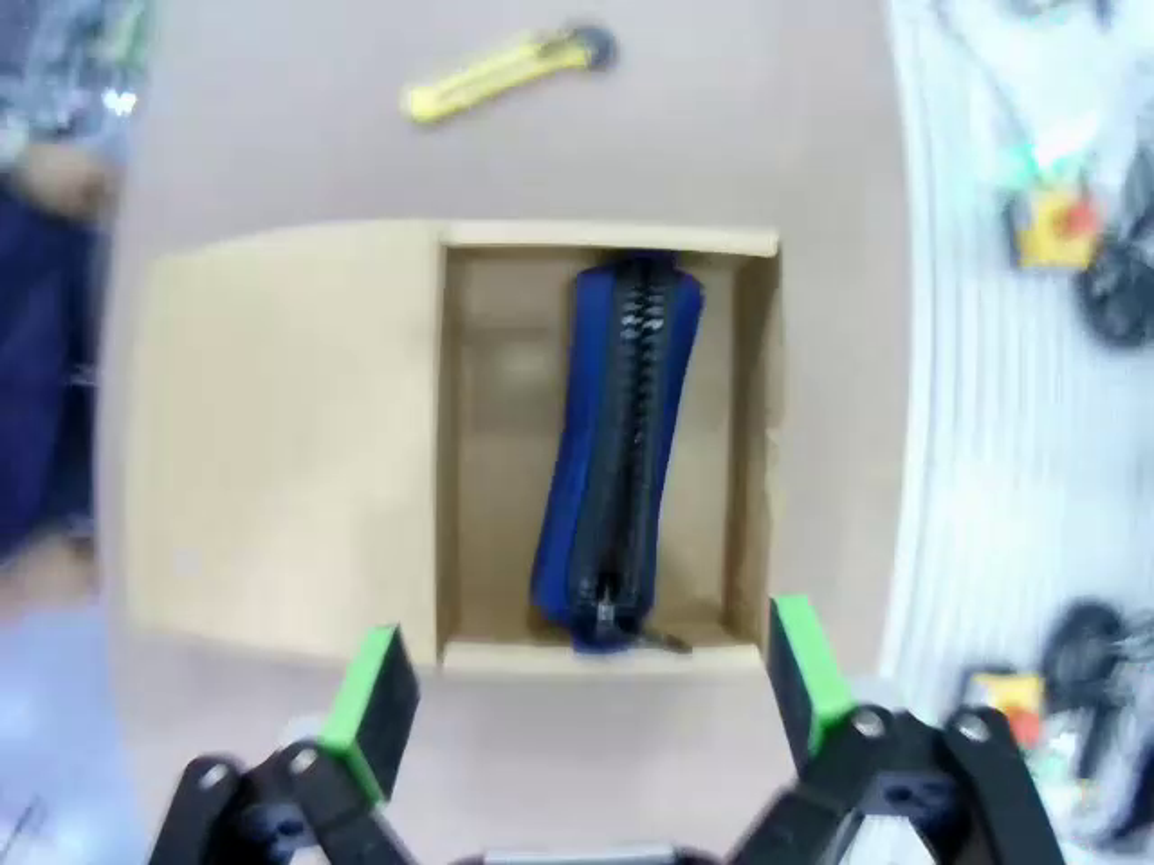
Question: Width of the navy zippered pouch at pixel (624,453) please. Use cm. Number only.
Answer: 5.6

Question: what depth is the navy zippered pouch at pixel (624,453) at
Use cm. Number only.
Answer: 32.2

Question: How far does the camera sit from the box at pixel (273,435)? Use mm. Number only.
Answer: 329

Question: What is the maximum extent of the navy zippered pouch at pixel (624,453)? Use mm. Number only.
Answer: 212

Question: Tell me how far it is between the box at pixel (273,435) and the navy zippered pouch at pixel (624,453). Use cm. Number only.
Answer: 18.9

